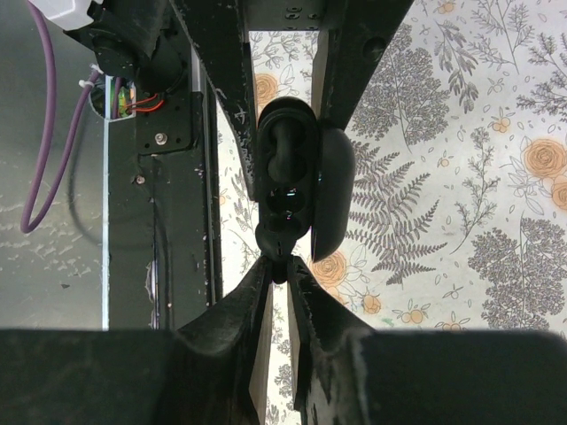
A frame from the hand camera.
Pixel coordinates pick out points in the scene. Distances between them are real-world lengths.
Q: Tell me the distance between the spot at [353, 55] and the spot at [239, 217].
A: Roughly 0.310 meters
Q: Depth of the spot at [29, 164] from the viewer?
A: Roughly 0.489 meters
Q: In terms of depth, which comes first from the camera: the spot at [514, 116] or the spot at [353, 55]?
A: The spot at [353, 55]
